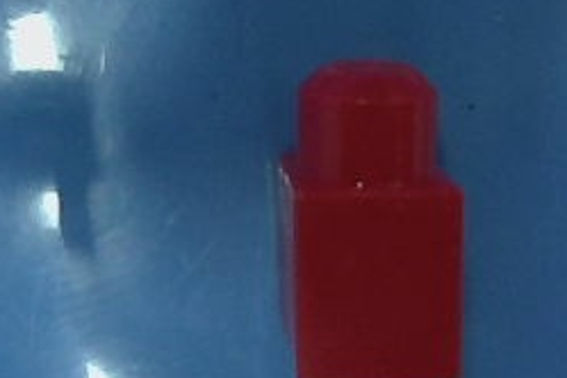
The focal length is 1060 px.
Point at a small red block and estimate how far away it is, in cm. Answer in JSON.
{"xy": [374, 235], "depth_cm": 19.3}
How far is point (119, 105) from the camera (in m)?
0.218
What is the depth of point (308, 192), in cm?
19.2
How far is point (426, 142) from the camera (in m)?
0.200
